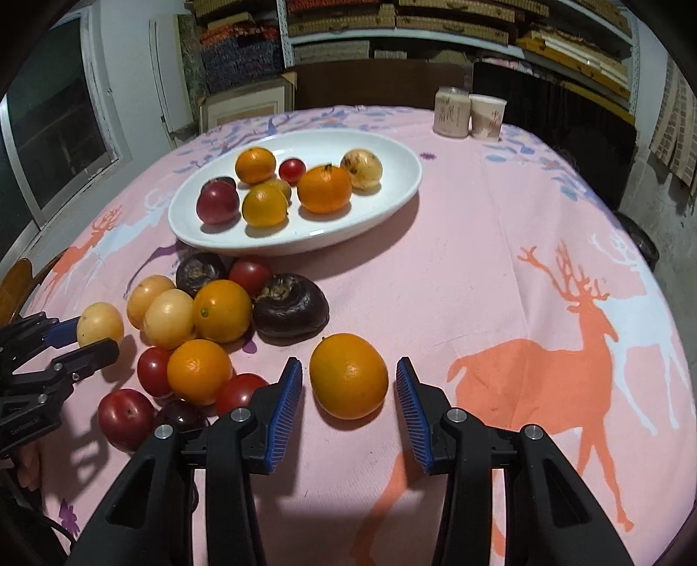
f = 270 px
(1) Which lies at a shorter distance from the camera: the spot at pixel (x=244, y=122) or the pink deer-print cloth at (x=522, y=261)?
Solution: The pink deer-print cloth at (x=522, y=261).
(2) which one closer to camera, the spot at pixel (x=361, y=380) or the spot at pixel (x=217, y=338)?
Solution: The spot at pixel (x=361, y=380).
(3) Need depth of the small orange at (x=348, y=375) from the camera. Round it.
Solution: 0.11 m.
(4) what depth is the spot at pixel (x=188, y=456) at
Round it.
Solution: 0.06 m.
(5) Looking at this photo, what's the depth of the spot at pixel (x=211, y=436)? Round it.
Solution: 0.06 m.
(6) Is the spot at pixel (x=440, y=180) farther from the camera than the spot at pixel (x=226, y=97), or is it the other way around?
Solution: The spot at pixel (x=226, y=97).
